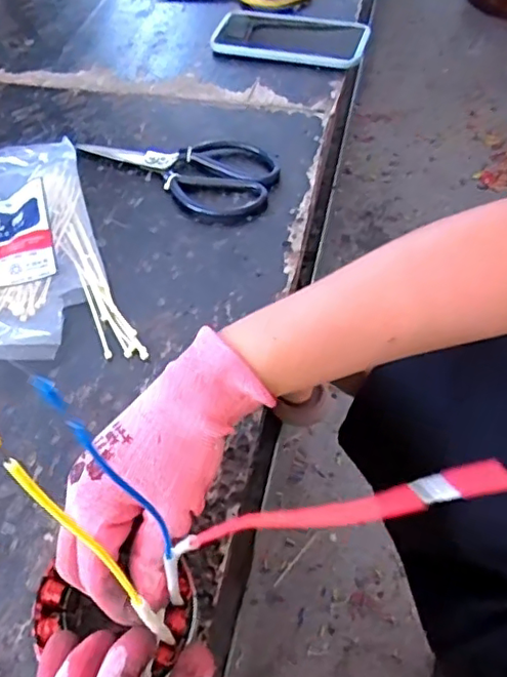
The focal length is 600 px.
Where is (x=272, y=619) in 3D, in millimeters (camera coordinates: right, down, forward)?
(22, 381, 856)

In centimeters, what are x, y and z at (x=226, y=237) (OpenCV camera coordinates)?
(-2.5, -8.8, 51.4)

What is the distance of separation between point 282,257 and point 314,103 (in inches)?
8.33

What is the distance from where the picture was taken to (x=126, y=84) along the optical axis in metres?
0.639

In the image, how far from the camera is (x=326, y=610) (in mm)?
874

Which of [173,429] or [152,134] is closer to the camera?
[173,429]

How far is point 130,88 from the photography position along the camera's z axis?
63.7 cm

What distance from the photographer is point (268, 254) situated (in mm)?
499

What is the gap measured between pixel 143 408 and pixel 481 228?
19.3 cm

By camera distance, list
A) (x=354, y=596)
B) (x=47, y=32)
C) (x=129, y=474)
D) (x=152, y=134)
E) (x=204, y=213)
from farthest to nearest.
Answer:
(x=354, y=596)
(x=47, y=32)
(x=152, y=134)
(x=204, y=213)
(x=129, y=474)

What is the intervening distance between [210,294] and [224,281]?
1.8 cm

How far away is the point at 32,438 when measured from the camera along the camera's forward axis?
41.2 centimetres

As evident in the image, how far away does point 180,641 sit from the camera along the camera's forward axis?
319 mm

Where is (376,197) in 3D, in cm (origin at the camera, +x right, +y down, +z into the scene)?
(25.8, -30.5, 130.5)

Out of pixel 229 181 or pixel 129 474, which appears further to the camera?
pixel 229 181

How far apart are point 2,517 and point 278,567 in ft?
2.037

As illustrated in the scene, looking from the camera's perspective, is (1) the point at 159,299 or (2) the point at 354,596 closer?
(1) the point at 159,299

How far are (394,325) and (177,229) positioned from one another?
0.859 feet

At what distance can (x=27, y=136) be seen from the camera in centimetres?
59.7

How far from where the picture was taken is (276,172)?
1.801 feet

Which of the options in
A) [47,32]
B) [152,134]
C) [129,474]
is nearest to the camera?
[129,474]

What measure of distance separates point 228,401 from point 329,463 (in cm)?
70.0

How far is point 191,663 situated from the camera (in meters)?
0.311
